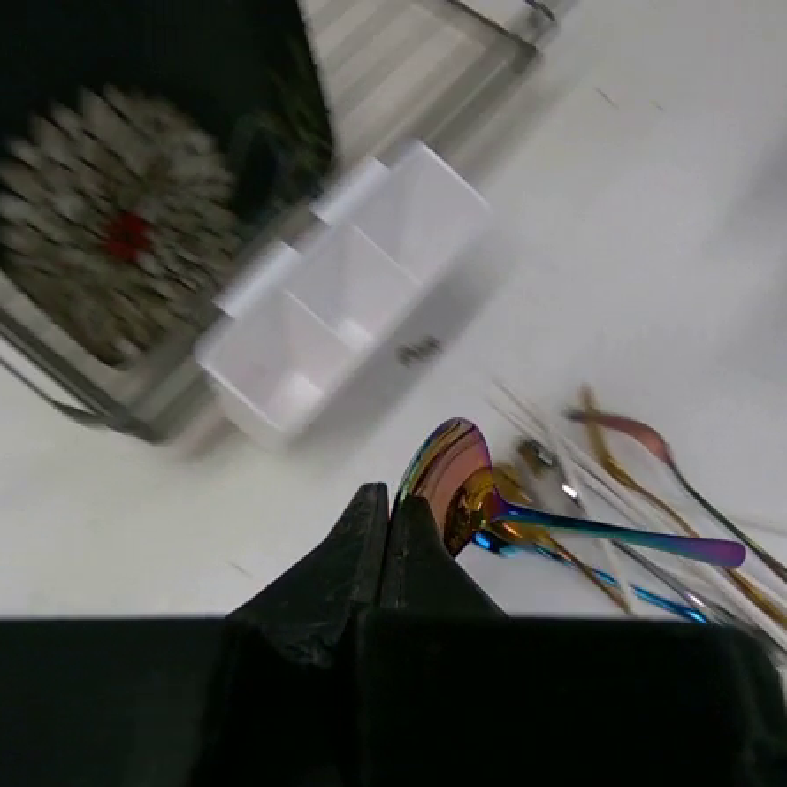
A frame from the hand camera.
If you measured the small white plastic compartment caddy with a tape, what would you get along its longest side?
Answer:
Probably 156 millimetres.
How far into the scene is the small white plastic compartment caddy, counting from the camera?
Answer:
That's 313 millimetres.
Width of the small white plastic compartment caddy please.
Answer:
Around 58 millimetres across.
